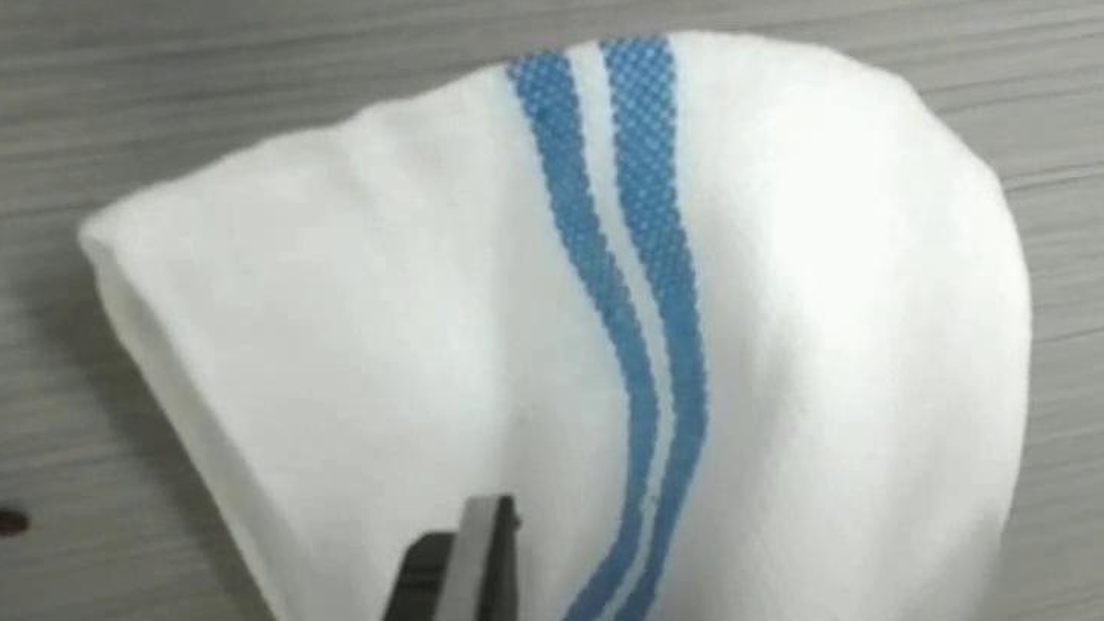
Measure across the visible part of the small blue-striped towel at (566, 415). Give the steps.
Physical size ~ 13.5 cm
Opposite edges: (172, 420), (1025, 410)
Apparent size = sqrt((1025 - 172)**2 + (420 - 410)**2) = 853 px
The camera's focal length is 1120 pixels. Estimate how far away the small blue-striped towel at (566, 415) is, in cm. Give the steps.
Depth = focal length * physical size / apparent size = 1120 * 13.5 / 853 = 17.7 cm
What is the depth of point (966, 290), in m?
0.172
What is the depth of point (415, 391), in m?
0.177
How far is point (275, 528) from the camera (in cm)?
18.0
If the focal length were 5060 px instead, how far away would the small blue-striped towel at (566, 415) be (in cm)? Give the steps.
Depth = focal length * physical size / apparent size = 5060 * 13.5 / 853 = 80.1 cm
